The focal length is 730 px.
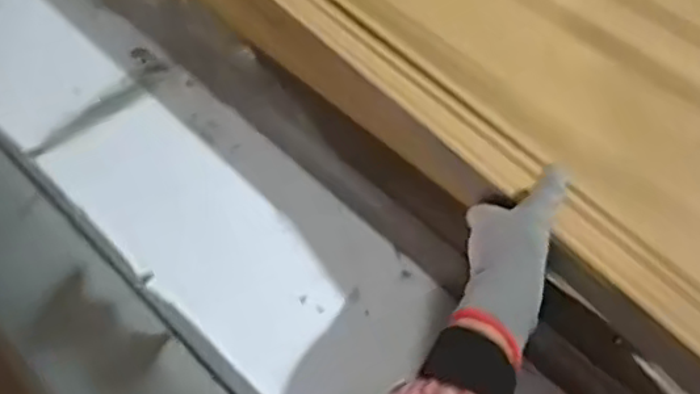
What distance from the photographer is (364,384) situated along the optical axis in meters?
0.66

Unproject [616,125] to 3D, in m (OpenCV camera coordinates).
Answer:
(0.264, -0.070, 0.688)

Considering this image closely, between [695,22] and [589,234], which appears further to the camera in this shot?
[695,22]

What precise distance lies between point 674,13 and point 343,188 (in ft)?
1.43

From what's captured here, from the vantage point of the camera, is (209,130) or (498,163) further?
(209,130)

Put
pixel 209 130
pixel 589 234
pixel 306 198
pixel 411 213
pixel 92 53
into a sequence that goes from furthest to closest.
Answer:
pixel 92 53, pixel 209 130, pixel 306 198, pixel 411 213, pixel 589 234

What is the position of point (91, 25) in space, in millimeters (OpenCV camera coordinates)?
(-313, -218, 973)

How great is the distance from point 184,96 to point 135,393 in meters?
0.35

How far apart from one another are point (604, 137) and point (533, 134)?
0.07m

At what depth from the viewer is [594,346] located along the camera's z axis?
0.56 metres

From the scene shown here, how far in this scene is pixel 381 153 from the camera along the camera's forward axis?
28.75 inches

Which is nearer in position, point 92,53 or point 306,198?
point 306,198

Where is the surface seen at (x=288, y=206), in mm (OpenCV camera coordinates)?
(-56, 7, 769)

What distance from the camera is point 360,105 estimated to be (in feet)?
2.40

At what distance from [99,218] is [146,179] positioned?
61 mm

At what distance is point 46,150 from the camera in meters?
0.84

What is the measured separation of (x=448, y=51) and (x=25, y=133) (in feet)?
1.54

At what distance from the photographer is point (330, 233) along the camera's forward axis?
0.75 metres

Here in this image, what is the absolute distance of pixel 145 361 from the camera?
0.69 meters

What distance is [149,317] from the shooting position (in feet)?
2.37

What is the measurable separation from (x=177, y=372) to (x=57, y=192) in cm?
25.0

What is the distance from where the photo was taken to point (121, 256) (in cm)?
76.3

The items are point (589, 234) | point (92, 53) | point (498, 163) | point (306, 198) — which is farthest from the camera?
point (92, 53)
